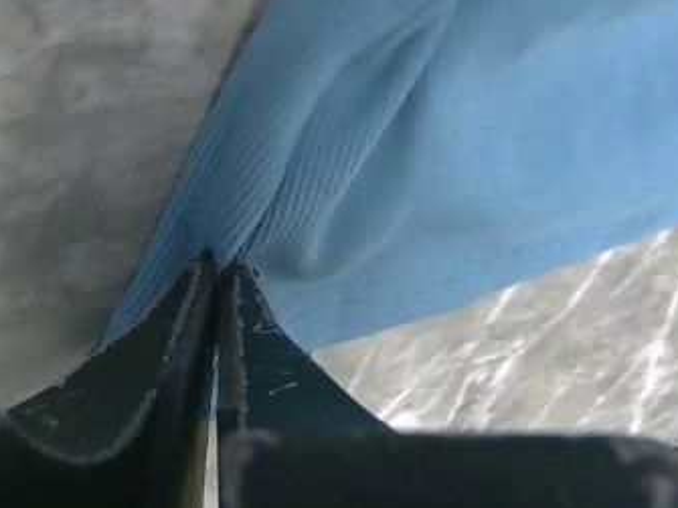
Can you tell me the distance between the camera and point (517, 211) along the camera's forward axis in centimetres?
18.9

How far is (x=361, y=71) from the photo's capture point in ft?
0.488

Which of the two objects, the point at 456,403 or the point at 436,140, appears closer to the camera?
the point at 436,140

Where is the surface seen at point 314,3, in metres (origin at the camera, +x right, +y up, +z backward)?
(-0.004, 0.044, -0.135)

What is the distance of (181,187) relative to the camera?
146mm

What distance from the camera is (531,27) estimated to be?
0.528 ft

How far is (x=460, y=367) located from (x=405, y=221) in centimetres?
6.7

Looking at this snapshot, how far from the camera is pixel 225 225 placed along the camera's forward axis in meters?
0.149

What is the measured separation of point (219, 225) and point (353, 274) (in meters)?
0.041

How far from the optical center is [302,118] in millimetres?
146

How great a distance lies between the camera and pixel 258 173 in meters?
0.146

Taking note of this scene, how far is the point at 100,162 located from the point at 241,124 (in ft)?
0.087

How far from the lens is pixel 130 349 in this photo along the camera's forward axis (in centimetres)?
9.8

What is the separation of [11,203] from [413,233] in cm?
8.8

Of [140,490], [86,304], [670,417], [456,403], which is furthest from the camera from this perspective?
[670,417]

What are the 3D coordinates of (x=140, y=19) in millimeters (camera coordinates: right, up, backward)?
(-32, 38, -124)

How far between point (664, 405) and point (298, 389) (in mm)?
255

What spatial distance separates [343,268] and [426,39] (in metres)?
0.052

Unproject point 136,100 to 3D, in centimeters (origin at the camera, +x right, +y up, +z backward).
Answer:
(-3.5, 2.6, -13.2)

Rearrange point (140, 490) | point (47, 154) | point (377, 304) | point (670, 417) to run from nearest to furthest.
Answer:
point (140, 490)
point (47, 154)
point (377, 304)
point (670, 417)

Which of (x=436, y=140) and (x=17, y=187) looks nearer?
(x=17, y=187)

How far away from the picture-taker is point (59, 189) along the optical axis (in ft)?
0.439
